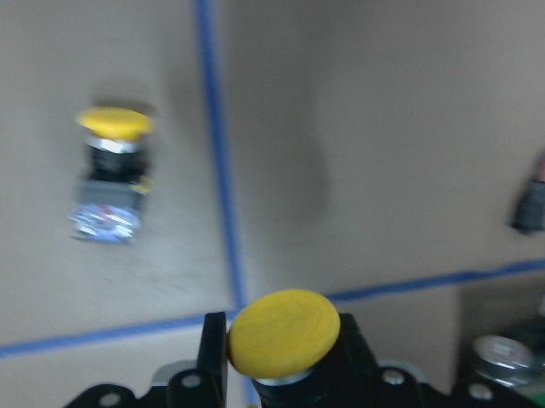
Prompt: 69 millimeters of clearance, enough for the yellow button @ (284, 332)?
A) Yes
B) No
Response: A) Yes

